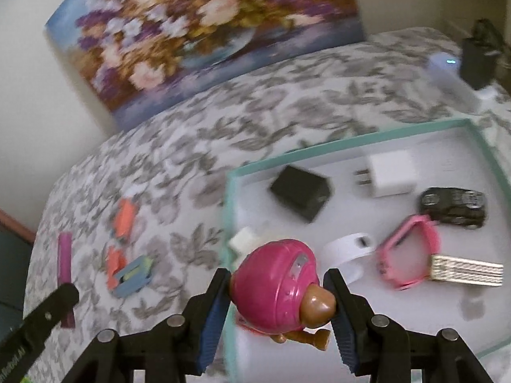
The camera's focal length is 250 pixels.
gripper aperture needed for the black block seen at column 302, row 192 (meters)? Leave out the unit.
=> 0.057
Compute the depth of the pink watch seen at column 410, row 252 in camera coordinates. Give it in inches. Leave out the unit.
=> 7.7
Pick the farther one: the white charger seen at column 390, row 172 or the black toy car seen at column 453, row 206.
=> white charger
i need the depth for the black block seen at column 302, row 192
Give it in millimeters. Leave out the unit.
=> 230
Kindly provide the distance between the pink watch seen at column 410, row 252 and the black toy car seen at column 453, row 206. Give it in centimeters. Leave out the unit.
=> 5.8
